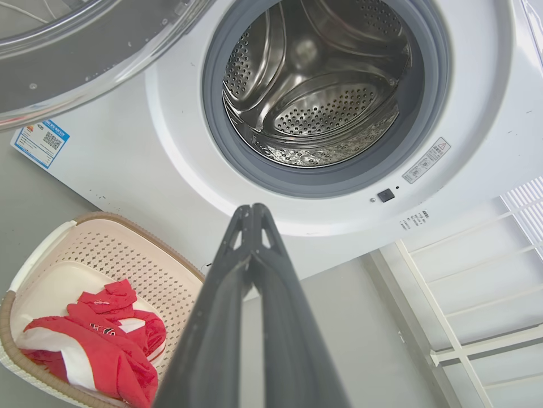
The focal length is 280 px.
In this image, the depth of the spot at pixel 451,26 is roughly 33.4 centimeters.
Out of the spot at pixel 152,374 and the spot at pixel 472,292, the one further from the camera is the spot at pixel 472,292.
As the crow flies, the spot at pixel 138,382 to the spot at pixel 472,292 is 193.7 centimeters.
